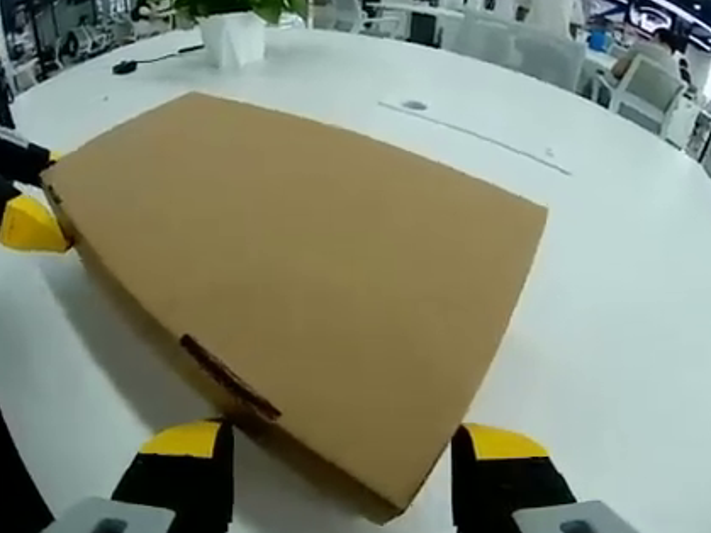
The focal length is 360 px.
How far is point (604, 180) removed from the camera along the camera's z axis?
0.405 meters

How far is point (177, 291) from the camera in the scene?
0.388ft

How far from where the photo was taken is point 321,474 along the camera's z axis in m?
0.097

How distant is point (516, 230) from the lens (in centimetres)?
15.1

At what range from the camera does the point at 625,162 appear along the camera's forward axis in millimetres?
477

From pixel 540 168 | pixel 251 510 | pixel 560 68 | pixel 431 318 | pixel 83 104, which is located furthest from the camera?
pixel 560 68

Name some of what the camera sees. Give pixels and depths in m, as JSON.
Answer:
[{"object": "shoe box", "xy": [302, 270], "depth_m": 0.128}]

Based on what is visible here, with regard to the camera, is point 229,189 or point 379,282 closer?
point 379,282

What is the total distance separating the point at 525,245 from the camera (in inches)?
5.72

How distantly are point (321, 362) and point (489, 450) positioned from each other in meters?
0.057

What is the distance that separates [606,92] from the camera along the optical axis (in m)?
1.749

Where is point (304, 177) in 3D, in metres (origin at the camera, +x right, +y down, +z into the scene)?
(-0.024, -0.043, 0.169)

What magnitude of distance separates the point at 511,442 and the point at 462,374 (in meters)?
0.027

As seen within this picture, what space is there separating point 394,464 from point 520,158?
16.91 inches

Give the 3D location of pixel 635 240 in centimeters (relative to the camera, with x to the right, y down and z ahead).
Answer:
(31.9, -2.9, 31.3)

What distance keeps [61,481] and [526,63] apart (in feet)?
4.536

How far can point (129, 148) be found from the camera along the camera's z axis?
19.0cm

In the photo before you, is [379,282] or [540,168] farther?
[540,168]
